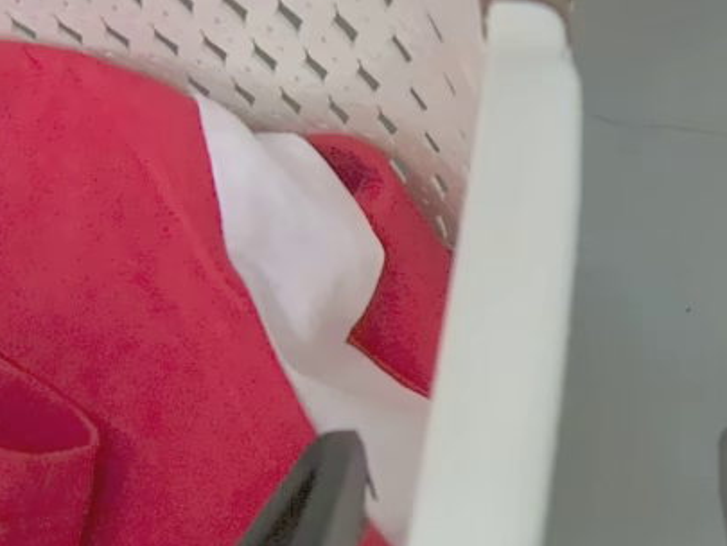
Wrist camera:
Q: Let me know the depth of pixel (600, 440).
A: 0.214 m.
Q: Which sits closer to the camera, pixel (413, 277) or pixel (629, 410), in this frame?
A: Pixel (413, 277).
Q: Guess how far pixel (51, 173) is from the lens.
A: 0.193 m.
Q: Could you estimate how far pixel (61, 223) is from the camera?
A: 0.191 m.
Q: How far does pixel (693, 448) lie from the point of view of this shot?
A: 0.208 m.
